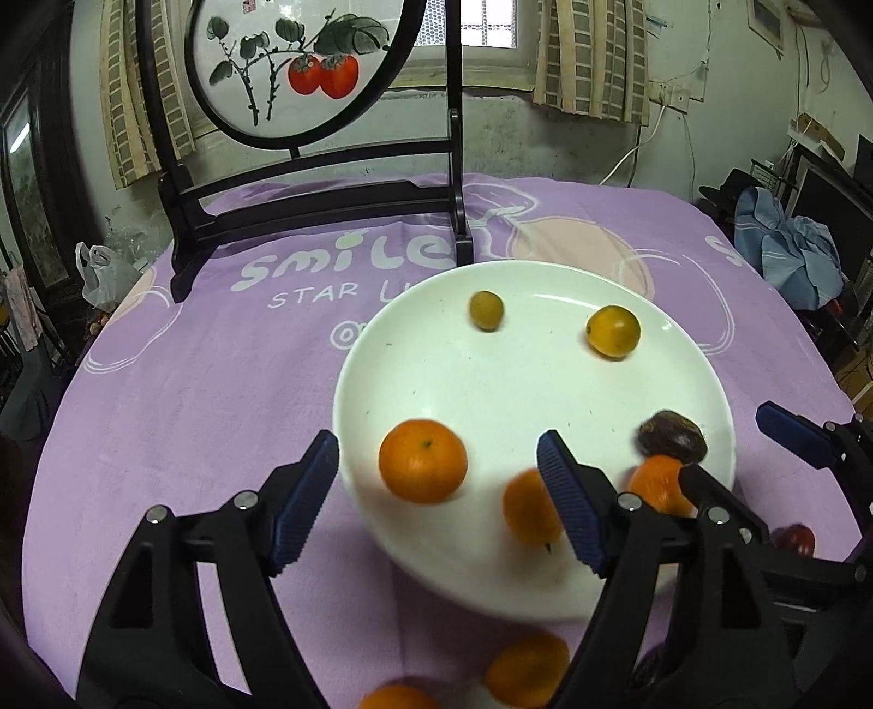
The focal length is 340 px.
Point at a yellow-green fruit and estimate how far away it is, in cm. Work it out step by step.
Pixel: (486, 306)
Edges: (486, 290), (486, 331)
Span in pixels = 331 - 290 = 41 px
Real span: about 3.0 cm
Depth = focal length * real span / span in pixels = 340 * 3.0 / 41 = 24.9 cm
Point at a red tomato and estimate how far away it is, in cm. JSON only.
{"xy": [338, 70], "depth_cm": 21.5}
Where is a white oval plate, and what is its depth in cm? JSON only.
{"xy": [522, 380], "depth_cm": 22.2}
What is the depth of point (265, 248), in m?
0.360
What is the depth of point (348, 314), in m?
0.263
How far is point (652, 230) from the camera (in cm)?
34.8
